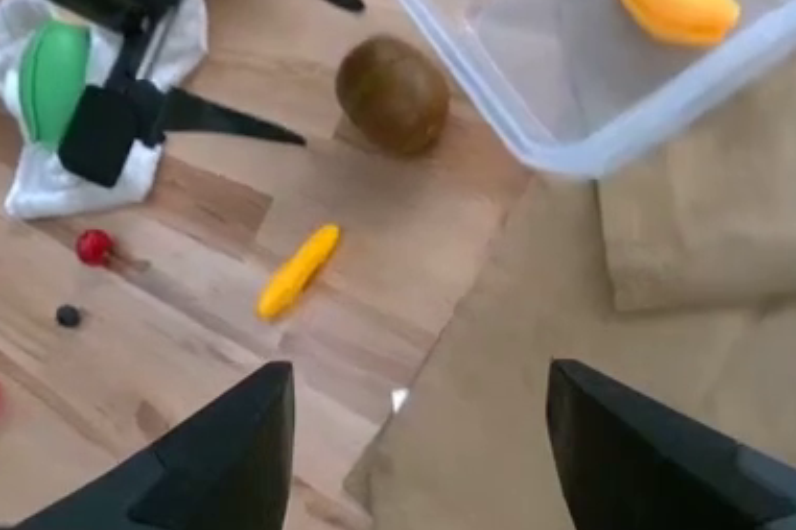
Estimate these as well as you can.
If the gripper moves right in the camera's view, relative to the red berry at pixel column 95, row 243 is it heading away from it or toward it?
Away from it
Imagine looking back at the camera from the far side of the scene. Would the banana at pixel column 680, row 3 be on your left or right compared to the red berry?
Left
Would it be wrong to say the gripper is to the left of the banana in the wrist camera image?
No
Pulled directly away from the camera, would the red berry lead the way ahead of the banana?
Yes
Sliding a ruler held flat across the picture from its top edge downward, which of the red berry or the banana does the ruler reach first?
The banana
